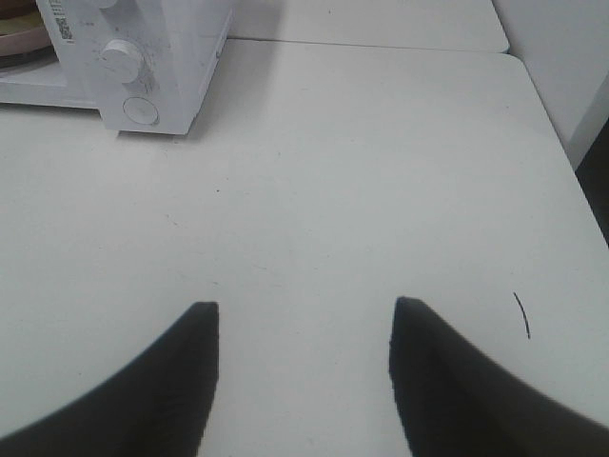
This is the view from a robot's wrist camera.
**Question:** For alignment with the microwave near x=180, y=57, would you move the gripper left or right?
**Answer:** Confirmed: left.

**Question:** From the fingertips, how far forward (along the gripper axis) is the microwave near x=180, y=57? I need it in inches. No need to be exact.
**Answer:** About 16 inches.

